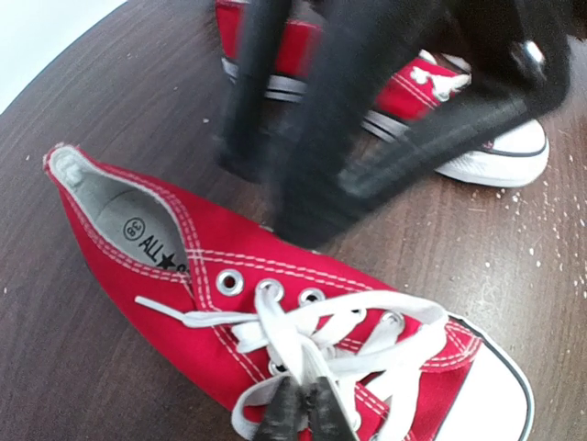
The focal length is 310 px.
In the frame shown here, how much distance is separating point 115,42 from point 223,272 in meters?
0.330

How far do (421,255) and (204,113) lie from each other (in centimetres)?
17.8

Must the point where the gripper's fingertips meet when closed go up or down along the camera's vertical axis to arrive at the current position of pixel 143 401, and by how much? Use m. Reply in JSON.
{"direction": "down", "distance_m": 0.039}

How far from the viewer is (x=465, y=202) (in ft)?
0.597

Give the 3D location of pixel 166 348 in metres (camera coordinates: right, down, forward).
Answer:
(-0.053, 0.046, 0.107)

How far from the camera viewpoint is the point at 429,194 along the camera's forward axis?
0.604 feet

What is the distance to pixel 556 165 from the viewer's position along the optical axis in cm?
19.9

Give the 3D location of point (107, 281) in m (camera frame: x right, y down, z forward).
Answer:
(-0.082, 0.022, 0.112)

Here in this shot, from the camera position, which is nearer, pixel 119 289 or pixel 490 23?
pixel 490 23

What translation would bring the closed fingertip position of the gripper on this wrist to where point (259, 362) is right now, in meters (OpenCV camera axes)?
(-0.016, -0.006, 0.009)

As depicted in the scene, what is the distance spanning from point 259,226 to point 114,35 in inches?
13.50

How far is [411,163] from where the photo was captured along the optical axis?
60 mm

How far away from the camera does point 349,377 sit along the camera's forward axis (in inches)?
3.83

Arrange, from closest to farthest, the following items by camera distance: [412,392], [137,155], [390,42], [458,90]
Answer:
[390,42]
[458,90]
[412,392]
[137,155]

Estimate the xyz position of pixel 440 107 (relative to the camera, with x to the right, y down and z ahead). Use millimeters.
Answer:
(32, -28, 62)

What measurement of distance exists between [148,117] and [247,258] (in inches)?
6.72

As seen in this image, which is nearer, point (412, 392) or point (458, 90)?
point (458, 90)

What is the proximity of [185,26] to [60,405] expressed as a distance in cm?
35.5

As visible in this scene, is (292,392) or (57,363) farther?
(57,363)

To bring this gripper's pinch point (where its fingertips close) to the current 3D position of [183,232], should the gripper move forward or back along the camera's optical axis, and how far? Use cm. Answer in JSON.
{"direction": "forward", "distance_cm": 1.8}

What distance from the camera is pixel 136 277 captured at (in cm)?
10.6

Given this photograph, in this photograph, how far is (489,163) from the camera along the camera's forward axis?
159 mm

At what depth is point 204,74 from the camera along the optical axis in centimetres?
23.0

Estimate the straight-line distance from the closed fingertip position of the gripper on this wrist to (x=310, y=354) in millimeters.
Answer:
14

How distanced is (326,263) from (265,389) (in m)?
0.052

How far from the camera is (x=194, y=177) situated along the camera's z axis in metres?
0.187

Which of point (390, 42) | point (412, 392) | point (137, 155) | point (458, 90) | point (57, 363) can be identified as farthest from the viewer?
point (137, 155)
